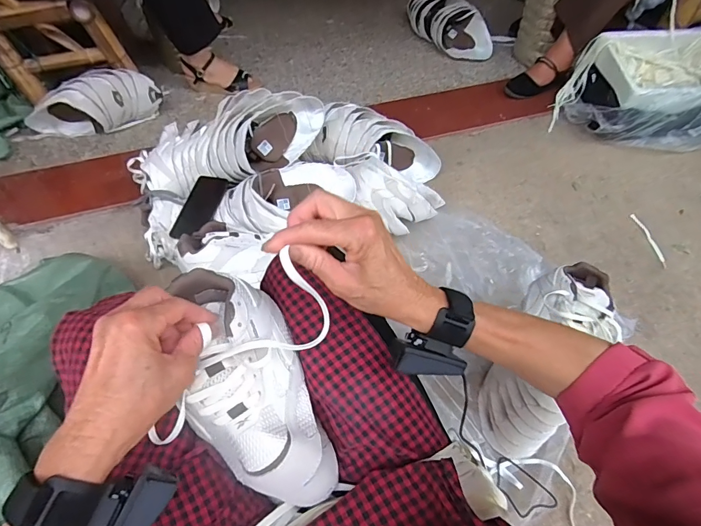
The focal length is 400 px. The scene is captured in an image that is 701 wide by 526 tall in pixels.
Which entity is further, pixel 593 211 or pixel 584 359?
pixel 593 211

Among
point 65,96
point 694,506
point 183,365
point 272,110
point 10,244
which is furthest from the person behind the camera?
point 65,96

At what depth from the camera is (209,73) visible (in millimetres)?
1236

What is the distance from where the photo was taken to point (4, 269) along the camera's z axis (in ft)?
3.055

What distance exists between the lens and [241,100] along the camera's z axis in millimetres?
909

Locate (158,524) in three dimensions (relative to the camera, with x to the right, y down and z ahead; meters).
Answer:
(-0.165, 0.226, 0.344)

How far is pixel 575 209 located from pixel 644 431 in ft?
2.932

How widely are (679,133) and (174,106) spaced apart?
1.441 metres

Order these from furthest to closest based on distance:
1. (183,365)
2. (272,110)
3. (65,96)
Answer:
(65,96) > (272,110) > (183,365)

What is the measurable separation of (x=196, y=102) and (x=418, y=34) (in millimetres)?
823

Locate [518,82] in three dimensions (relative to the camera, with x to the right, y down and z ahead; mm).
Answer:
(508, -542, 1194)

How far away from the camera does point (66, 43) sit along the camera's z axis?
3.665 ft

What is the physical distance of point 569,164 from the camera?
111.7 centimetres

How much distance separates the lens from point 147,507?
0.908 ft

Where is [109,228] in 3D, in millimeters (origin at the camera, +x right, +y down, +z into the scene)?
(-580, -82, 987)

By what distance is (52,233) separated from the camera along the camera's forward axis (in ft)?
3.206

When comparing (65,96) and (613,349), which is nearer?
(613,349)

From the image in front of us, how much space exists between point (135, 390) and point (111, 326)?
0.162ft

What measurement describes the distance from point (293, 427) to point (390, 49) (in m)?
1.418

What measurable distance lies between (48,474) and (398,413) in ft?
0.905

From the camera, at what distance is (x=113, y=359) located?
0.924 feet

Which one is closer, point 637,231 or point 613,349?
point 613,349

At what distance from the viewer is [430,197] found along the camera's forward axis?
0.952 m
